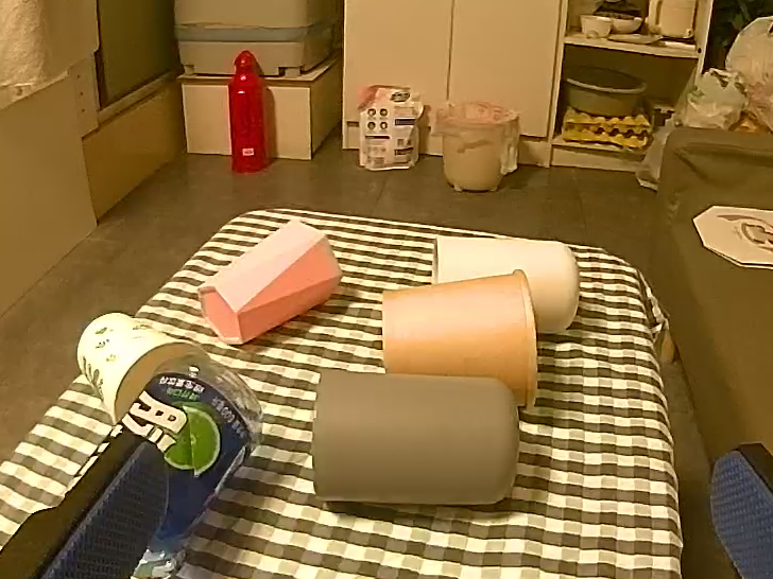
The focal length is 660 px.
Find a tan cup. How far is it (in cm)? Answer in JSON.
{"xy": [475, 328], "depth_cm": 37.5}
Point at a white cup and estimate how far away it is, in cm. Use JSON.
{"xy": [121, 352], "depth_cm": 34.0}
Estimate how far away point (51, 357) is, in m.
1.164
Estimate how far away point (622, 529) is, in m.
0.326
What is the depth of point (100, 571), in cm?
7.7
